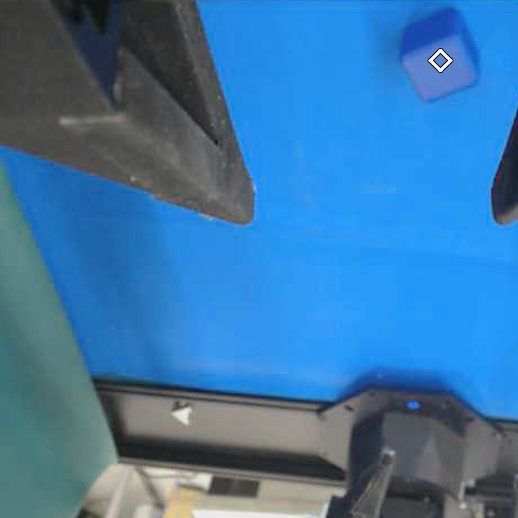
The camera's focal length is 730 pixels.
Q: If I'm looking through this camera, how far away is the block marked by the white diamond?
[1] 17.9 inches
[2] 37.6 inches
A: [1] 17.9 inches
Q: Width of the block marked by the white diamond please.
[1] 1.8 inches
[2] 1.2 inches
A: [1] 1.8 inches
